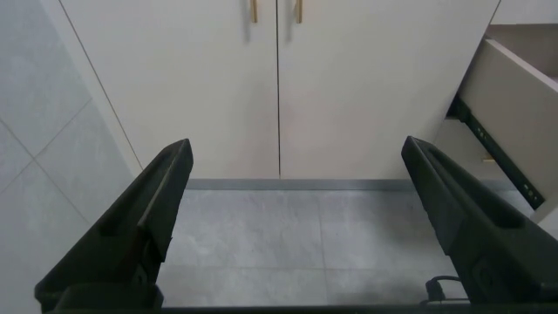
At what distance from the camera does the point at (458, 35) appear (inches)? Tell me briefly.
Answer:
Measured from the camera, the point at (458, 35) is 22.5 inches away.
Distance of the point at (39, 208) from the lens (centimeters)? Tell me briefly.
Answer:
The point at (39, 208) has a depth from the camera of 53.1 centimeters.
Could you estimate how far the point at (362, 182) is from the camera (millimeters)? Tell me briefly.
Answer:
The depth of the point at (362, 182) is 956 millimeters.
